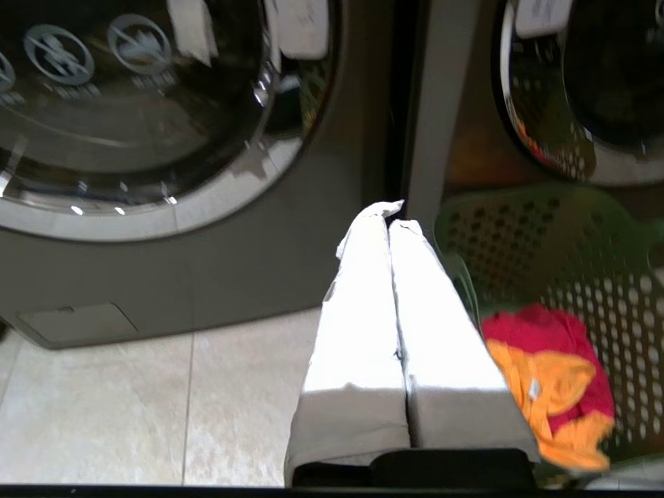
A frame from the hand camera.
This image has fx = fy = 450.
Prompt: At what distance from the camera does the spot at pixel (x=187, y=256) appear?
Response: Approximately 0.706 meters.

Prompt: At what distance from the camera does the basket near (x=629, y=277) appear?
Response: Approximately 0.627 meters.

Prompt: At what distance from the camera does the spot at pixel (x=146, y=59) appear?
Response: Approximately 0.468 meters.

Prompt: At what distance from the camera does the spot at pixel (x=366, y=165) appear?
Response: Approximately 0.646 meters.

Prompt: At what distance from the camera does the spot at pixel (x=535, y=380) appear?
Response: Approximately 0.626 meters.

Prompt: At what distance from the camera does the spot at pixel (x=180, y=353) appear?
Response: Approximately 0.868 meters.

